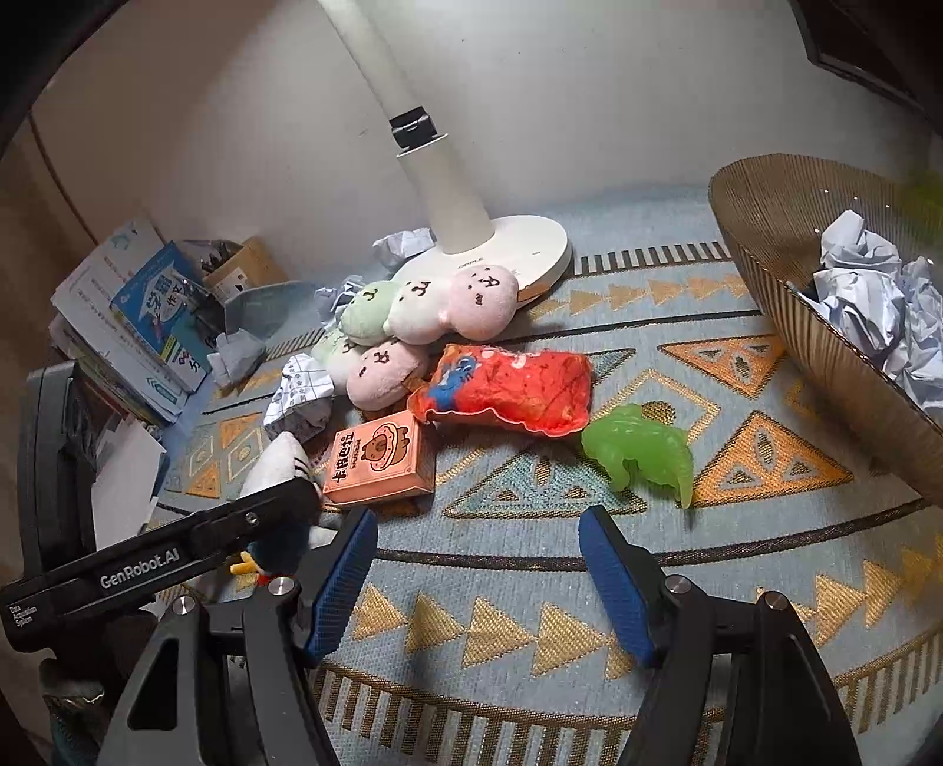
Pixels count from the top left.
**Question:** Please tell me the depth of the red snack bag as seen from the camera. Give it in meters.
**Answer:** 0.158

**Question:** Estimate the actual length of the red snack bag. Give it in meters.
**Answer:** 0.083

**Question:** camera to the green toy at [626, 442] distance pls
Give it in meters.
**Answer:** 0.127

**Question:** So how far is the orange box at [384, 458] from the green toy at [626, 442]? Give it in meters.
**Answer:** 0.108

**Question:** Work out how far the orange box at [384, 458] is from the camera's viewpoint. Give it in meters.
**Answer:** 0.169

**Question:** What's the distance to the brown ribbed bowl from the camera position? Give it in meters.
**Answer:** 0.147

